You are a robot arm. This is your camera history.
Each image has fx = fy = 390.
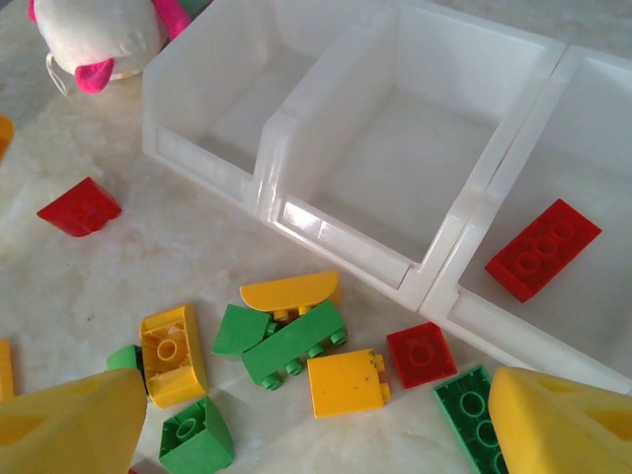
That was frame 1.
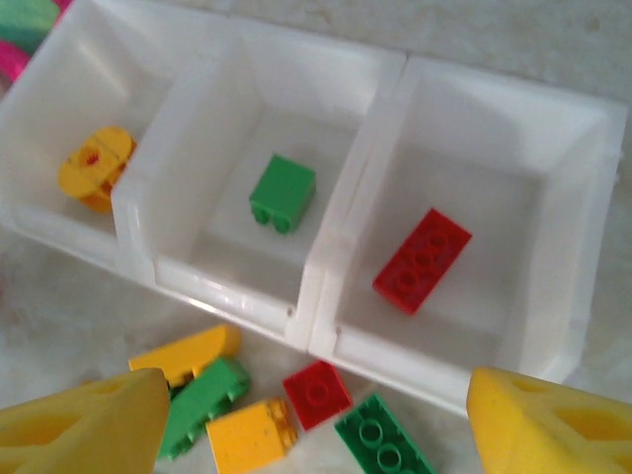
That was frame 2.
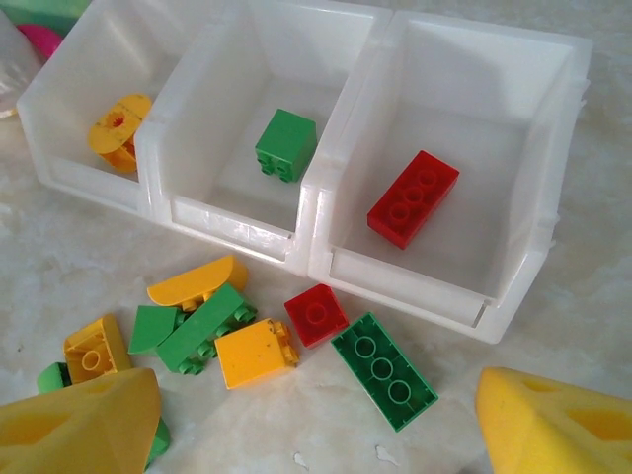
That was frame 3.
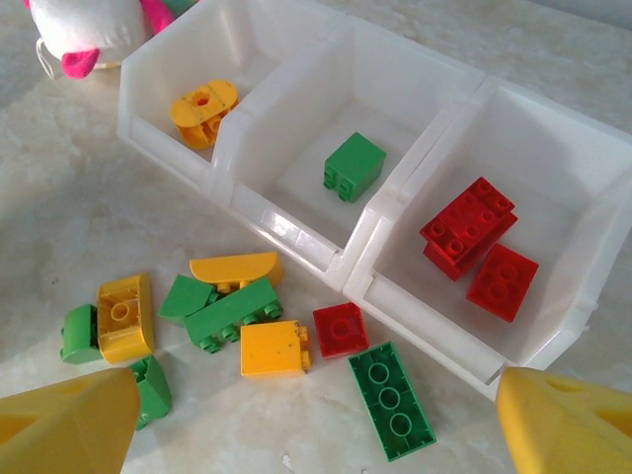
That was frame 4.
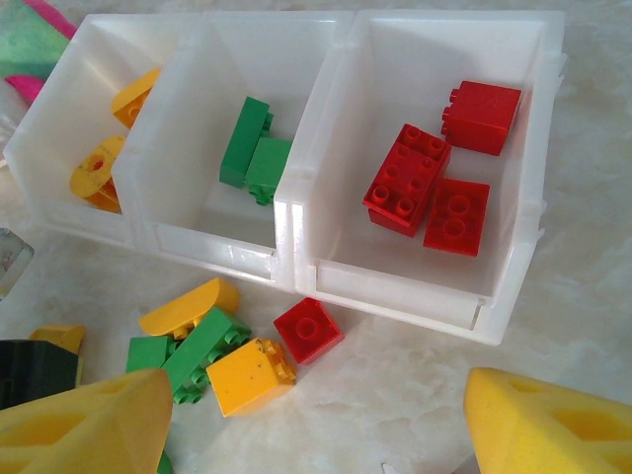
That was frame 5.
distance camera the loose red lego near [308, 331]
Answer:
About 242 mm
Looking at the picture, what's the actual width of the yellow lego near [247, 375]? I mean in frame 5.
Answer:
About 50 mm
